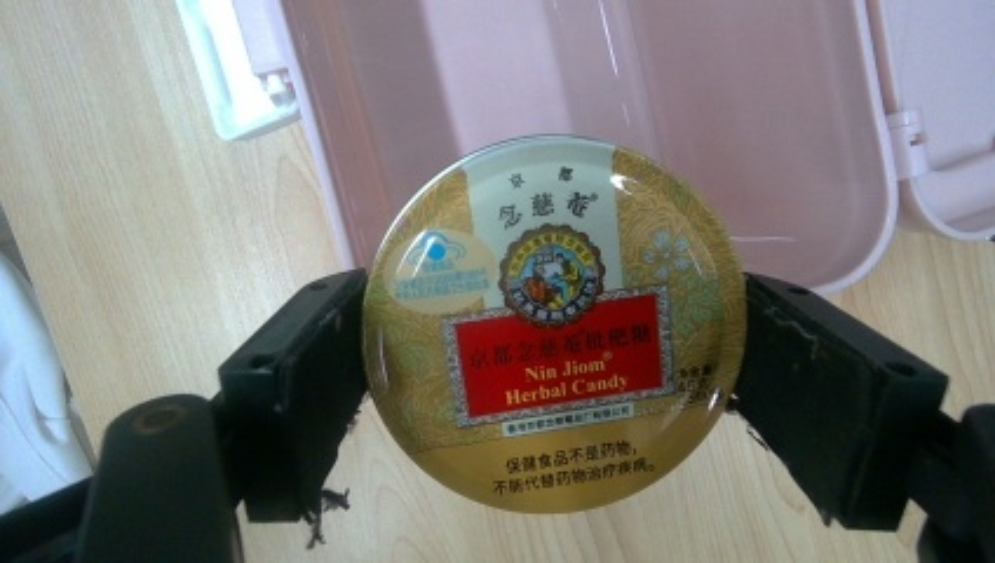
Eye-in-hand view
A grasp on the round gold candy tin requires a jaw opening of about 6.4 centimetres.
